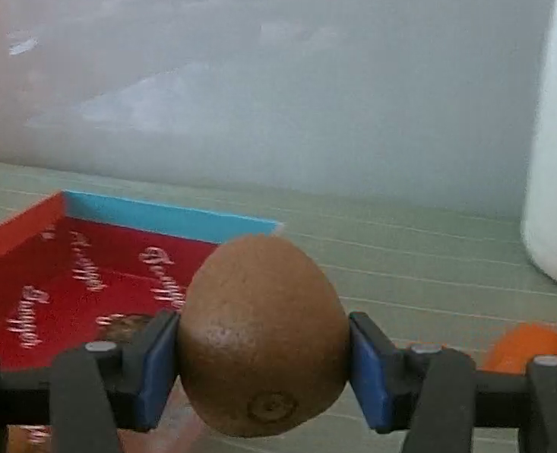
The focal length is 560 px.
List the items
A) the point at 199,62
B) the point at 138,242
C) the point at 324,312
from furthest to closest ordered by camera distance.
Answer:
the point at 199,62, the point at 138,242, the point at 324,312

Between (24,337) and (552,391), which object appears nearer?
(552,391)

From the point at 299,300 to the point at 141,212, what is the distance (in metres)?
0.265

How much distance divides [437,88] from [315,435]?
30.8cm

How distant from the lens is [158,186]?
1.800 feet

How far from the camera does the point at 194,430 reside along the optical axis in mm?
245

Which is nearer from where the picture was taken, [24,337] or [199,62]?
[24,337]

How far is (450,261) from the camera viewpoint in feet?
1.294

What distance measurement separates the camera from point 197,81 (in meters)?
0.531

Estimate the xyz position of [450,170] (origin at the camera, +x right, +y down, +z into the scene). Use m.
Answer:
(0.149, -0.047, 0.473)

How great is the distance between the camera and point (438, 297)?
357mm

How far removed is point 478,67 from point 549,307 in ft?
0.672

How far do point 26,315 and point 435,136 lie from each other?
0.348m

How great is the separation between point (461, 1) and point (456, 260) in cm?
20.4

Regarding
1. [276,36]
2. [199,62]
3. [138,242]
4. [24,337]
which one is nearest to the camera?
[24,337]

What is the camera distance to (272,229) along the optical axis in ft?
1.076

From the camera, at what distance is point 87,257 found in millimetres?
396

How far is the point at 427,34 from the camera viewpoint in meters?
0.434

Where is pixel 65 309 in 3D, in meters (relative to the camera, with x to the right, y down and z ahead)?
(-0.138, 0.055, 0.350)

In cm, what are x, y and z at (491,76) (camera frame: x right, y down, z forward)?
(17.4, -12.0, 42.8)

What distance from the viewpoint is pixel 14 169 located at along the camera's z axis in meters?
0.594

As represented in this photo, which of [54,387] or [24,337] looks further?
[24,337]
